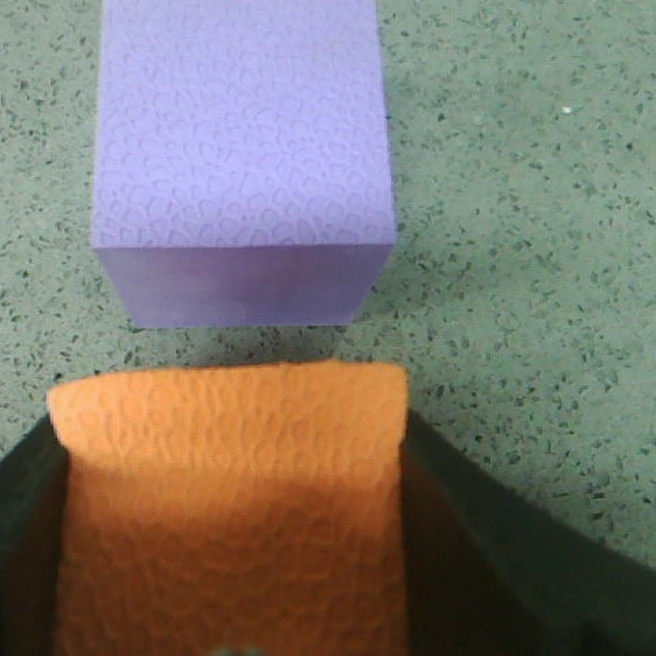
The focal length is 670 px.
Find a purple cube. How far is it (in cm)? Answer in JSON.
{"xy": [245, 212], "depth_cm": 13.3}
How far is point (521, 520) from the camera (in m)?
0.080
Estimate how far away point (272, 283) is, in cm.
15.2
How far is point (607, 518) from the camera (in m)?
0.169
